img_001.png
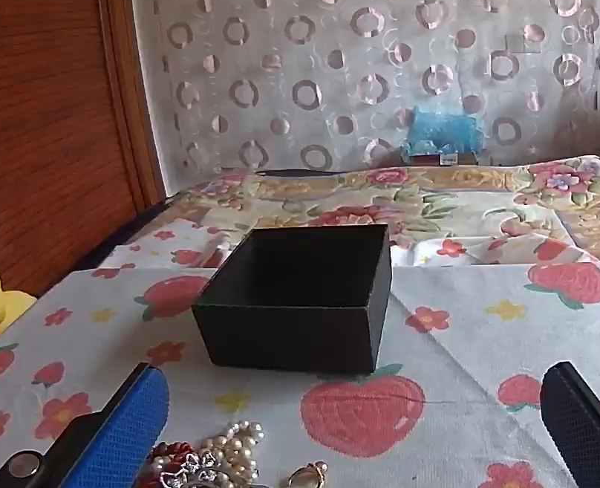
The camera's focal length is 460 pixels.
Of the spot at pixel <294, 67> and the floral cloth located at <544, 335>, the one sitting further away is the spot at pixel <294, 67>.
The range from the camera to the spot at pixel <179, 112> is 2.34 metres.
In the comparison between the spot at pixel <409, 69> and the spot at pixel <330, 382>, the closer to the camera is the spot at pixel <330, 382>.
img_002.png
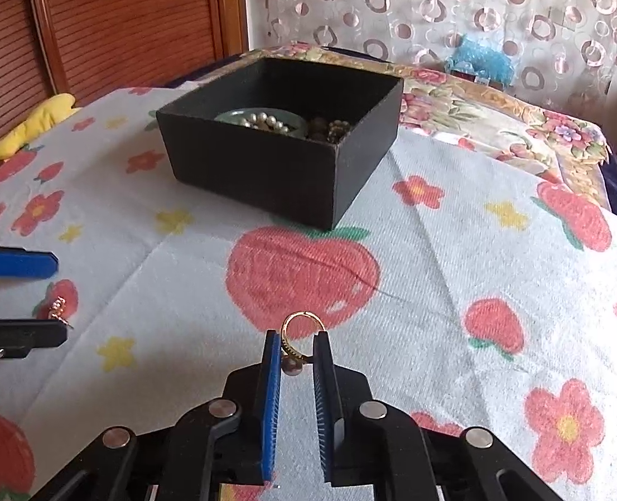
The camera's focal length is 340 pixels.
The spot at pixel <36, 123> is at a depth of 0.48 metres.
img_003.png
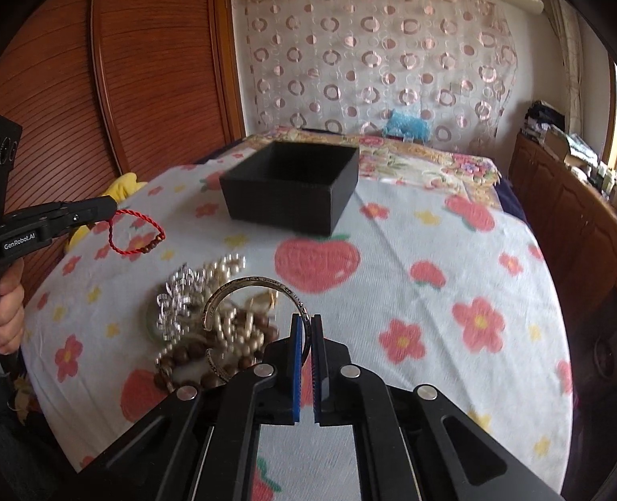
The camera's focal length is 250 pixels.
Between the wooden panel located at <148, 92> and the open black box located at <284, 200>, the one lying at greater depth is the wooden panel.
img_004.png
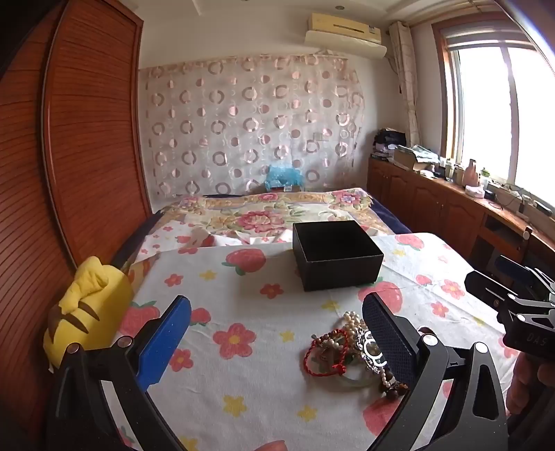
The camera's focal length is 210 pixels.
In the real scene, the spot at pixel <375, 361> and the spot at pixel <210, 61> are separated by 2.40 metres, point to point.
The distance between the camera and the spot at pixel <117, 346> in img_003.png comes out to 0.16 metres.
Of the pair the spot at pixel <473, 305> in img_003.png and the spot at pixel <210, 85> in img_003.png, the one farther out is the spot at pixel <210, 85> in img_003.png.
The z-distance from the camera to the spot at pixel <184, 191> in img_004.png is 2.10 metres.
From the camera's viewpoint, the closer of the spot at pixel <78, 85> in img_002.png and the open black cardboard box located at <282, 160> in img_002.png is the open black cardboard box located at <282, 160> in img_002.png.
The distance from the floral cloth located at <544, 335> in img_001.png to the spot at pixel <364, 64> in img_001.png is 1.95 metres.
